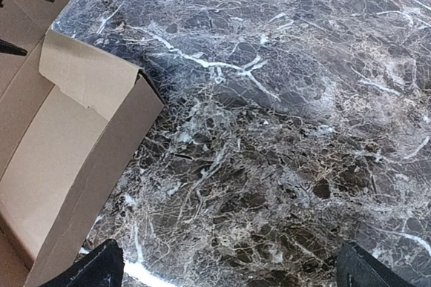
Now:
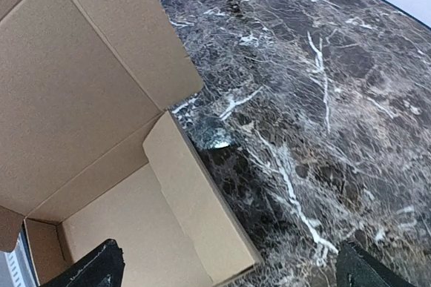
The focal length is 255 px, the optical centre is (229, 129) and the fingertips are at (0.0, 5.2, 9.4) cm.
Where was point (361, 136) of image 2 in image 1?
out of view
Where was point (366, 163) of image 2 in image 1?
[225, 3]
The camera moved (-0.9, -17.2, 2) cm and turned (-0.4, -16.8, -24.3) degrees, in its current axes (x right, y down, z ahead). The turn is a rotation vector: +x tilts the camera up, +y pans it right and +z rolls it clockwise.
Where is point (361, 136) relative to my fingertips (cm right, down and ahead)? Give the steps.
In image 1: out of view, so can't triangulate
Depth ≈ 27.2 cm
Right of the camera ≈ 15.5 cm
Down from the camera ≈ 0.8 cm
Offset = (right, down, depth) − fingertips = (15.5, 0.8, 27.2) − (0.0, 5.2, 9.4) = (15.5, -4.4, 17.8) cm
Between the fingers? no
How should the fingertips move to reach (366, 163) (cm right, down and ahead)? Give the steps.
In image 1: (225, 3)
Lens distortion: too large to triangulate
Depth ≈ 25.8 cm
Right of the camera ≈ 15.5 cm
Down from the camera ≈ 3.8 cm
Offset = (right, down, depth) − fingertips = (15.5, 3.8, 25.8) − (0.0, 5.2, 9.4) = (15.5, -1.4, 16.4) cm
Between the fingers? no
